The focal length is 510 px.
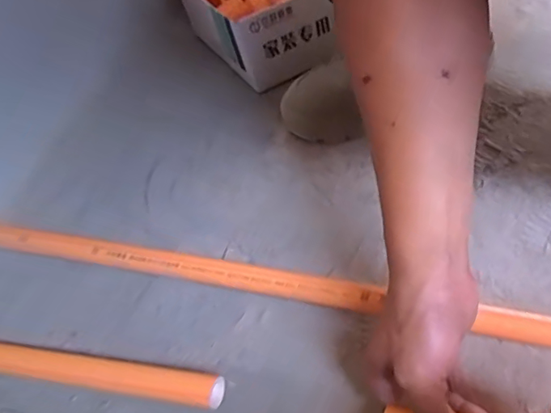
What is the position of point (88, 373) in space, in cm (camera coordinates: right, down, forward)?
(-15.8, 14.8, 48.0)

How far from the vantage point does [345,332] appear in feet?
1.475

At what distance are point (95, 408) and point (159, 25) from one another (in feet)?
1.668

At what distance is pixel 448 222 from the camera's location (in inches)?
12.55

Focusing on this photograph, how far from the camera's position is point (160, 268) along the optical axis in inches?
20.42

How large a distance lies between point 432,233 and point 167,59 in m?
0.559

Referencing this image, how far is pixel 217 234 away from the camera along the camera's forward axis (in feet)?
1.780

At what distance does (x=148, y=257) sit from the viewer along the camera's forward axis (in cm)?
51.7

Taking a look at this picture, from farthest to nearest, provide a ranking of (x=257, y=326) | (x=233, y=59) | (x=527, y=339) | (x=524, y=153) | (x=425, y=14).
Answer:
(x=233, y=59)
(x=524, y=153)
(x=257, y=326)
(x=527, y=339)
(x=425, y=14)

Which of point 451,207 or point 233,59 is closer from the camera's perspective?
point 451,207

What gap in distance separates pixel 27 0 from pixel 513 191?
1.891ft

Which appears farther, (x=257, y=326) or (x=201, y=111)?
(x=201, y=111)

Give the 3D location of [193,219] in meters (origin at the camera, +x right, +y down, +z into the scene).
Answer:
(-0.081, 0.014, 0.560)

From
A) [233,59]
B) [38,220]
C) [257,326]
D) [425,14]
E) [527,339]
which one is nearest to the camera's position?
[425,14]

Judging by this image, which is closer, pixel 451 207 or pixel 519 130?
pixel 451 207

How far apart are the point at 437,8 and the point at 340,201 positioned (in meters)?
0.281

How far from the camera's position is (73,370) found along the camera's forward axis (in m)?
0.486

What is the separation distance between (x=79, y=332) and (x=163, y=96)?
33.1 centimetres

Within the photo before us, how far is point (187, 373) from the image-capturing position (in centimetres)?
44.7

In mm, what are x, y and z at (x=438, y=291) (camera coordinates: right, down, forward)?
(105, 55, 313)

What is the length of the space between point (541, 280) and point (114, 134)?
53.0 centimetres

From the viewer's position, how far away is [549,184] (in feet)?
1.633

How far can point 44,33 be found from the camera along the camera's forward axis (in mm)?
664
